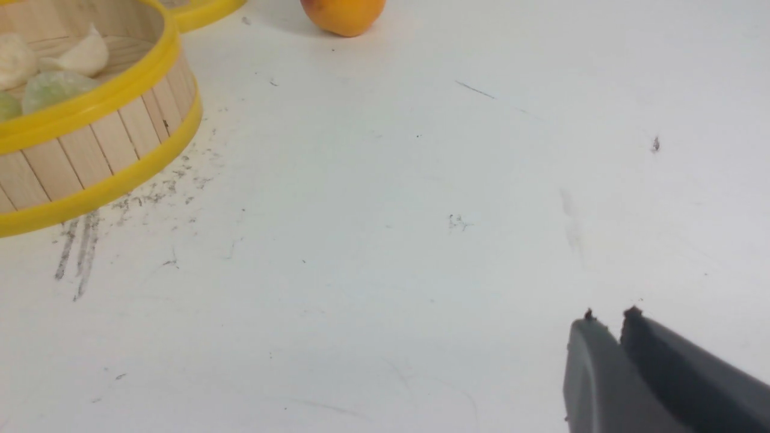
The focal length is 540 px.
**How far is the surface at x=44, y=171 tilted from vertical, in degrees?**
1°

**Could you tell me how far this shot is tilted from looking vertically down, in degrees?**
47°

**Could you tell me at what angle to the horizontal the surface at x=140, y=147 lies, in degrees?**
89°

